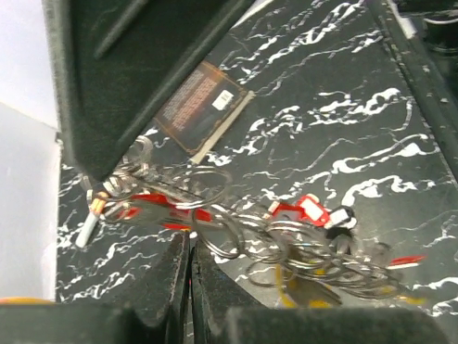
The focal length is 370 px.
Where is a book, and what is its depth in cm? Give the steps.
Pixel: (209, 101)
Endpoints: (176, 141), (228, 77)
Size in pixels = √((228 − 176)² + (141 − 77)²) = 82 px
True size ≈ 13.8 cm
Distance = focal length × true size / size in pixels = 370 × 13.8 / 82 = 62.3 cm
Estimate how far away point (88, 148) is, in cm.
10.8
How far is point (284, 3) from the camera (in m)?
0.585
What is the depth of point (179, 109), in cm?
65.1
